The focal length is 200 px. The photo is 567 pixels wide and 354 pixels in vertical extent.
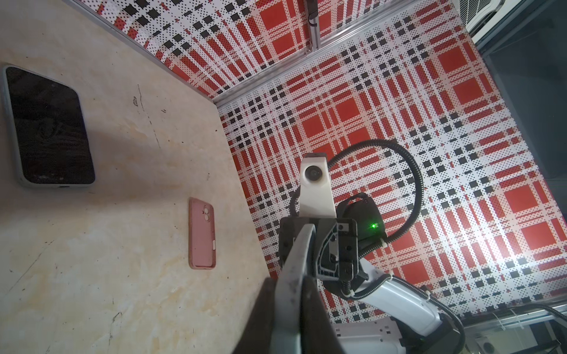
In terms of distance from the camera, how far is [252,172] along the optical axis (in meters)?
0.828

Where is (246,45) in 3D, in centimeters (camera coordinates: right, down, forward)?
(-13.7, -40.5, 66.7)

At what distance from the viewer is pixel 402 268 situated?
691 mm

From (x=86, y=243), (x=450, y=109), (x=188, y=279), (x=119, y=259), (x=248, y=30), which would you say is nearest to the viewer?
(x=86, y=243)

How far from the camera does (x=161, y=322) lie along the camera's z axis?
1.026 ft

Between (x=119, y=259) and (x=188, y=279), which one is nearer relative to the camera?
(x=119, y=259)

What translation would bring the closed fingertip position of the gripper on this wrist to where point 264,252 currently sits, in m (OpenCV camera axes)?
(-0.093, 0.242, 0.709)

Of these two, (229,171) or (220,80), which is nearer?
(229,171)

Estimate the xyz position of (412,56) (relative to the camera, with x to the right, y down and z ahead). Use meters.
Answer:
(0.444, -0.394, 0.707)

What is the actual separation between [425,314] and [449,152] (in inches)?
20.54

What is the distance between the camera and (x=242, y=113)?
84.8 cm

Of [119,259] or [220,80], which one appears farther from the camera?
[220,80]

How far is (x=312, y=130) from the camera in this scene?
2.555 feet

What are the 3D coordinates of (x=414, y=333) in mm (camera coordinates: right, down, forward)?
(250, 293, 393)

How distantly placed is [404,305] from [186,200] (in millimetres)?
489

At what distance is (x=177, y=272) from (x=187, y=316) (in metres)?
0.074

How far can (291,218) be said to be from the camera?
0.261m

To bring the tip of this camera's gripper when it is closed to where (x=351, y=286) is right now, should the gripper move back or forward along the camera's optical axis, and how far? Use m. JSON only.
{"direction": "forward", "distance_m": 0.235}

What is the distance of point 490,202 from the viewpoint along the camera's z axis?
25.23 inches

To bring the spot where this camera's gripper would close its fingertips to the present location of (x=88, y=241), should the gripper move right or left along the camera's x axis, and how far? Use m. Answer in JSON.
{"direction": "left", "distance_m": 0.263}

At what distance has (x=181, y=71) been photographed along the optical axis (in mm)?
660

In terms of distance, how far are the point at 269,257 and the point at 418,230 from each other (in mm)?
551

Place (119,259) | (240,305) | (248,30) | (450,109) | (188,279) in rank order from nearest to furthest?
(119,259), (188,279), (240,305), (248,30), (450,109)

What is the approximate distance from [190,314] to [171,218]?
17.2 centimetres

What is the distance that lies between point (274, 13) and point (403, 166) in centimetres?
62.2

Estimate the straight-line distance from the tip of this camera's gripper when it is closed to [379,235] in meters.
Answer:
0.266

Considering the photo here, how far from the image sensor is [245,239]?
645 mm
